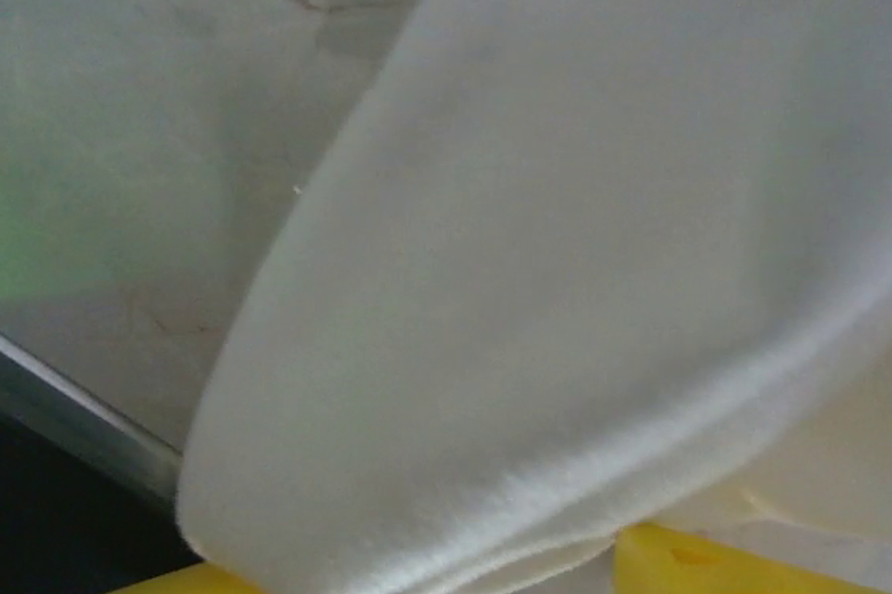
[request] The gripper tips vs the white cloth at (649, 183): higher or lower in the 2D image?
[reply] In the 2D image, the gripper tips appear lower than the white cloth at (649, 183).
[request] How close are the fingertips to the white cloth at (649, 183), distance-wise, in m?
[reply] My estimate: 0.059 m.
